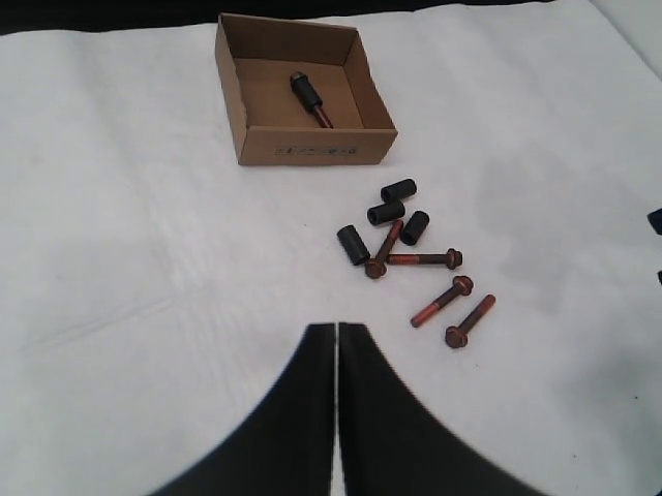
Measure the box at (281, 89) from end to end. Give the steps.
True size: about 15.3 cm
Edges: (222, 89), (375, 89)
Apparent size = 375 - 222 = 153 px
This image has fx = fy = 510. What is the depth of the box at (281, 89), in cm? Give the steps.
Depth = focal length * true size / apparent size = 510 * 15.3 / 153 = 51.0 cm
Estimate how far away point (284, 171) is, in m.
0.481
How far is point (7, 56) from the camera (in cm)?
45.4
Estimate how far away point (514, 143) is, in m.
0.604
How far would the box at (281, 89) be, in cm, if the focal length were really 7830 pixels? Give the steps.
Depth = focal length * true size / apparent size = 7830 * 15.3 / 153 = 783.0 cm
